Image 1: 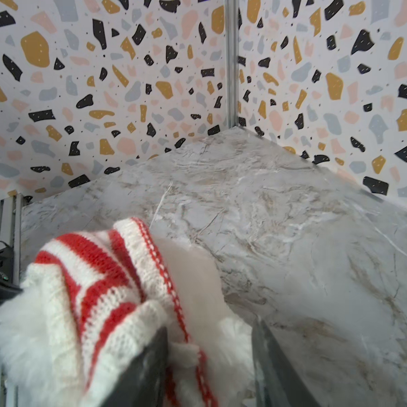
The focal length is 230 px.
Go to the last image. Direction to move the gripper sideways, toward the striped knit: left.
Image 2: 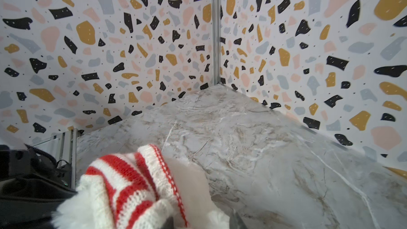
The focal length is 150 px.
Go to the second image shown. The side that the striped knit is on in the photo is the left.
